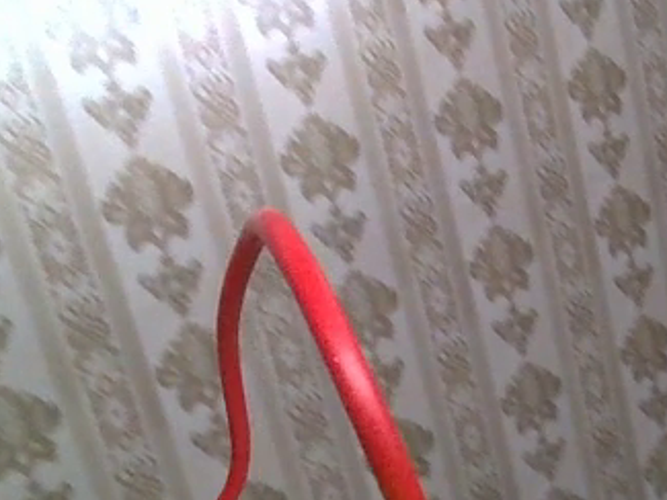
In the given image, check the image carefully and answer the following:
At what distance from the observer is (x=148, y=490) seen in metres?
0.646

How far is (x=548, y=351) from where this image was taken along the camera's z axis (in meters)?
0.748

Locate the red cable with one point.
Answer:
[358,390]

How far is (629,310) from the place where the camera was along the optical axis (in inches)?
30.41

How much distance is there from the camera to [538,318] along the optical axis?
74.2 cm

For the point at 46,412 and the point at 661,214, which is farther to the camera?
the point at 661,214

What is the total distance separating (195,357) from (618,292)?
1.345 feet

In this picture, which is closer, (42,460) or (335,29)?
(42,460)

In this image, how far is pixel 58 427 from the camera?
0.622 meters

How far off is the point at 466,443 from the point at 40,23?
492 millimetres

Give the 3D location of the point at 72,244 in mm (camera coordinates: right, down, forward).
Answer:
(-190, -3, 617)

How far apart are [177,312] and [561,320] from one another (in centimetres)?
35.6

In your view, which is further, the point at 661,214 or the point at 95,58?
the point at 661,214

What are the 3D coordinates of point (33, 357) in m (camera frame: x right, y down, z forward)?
(-0.218, 0.080, 0.614)

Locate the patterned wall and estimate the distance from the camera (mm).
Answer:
(587,87), 738 mm

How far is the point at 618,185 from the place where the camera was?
29.77 inches

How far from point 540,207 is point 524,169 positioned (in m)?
0.040

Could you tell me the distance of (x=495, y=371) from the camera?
73.2cm

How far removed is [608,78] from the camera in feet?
2.440
